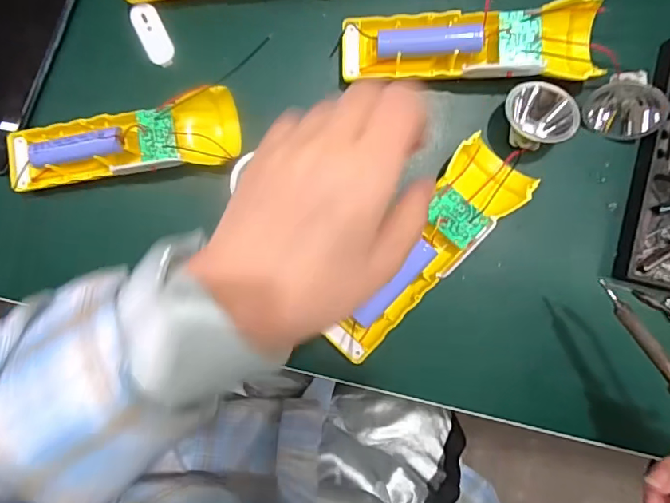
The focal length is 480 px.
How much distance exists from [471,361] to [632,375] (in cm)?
9.7

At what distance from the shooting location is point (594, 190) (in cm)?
33.9

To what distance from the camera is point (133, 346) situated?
0.181 meters

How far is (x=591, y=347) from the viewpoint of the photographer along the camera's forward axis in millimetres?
341

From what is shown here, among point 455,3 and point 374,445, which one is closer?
point 455,3

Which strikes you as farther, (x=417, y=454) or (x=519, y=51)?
(x=417, y=454)

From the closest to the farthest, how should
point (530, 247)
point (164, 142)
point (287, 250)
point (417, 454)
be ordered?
1. point (287, 250)
2. point (164, 142)
3. point (530, 247)
4. point (417, 454)

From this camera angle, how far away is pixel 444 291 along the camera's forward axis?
0.367 meters

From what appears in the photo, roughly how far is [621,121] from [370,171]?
221mm

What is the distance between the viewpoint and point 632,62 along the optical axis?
346 mm

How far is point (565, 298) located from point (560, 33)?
0.178 m

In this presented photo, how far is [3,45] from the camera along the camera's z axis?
38.2 cm

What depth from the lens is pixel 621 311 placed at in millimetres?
277

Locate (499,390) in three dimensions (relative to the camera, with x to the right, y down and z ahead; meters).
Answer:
(0.109, 0.092, 0.350)

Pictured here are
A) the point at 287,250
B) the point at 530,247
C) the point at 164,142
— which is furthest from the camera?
the point at 530,247

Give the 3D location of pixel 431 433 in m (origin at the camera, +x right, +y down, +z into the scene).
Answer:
(0.095, 0.182, 0.522)

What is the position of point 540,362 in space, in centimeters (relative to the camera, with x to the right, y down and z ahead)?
(13.3, 7.1, 34.1)

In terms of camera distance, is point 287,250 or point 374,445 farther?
point 374,445

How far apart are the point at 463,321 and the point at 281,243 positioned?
0.722ft

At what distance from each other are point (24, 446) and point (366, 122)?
18.6 cm

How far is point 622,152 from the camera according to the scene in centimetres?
33.7

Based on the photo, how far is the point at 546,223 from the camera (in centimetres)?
33.9

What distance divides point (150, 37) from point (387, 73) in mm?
174
